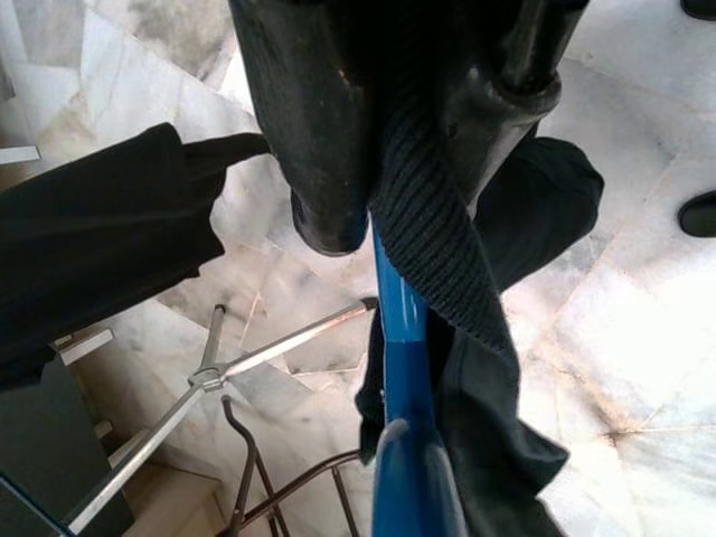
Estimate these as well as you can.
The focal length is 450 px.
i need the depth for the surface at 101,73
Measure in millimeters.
1110
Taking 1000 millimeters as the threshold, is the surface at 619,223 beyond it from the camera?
No.
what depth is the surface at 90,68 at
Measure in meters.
1.118
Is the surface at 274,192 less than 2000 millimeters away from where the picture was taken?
Yes.
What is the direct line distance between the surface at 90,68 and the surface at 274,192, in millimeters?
612
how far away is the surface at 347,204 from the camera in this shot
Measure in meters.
0.068
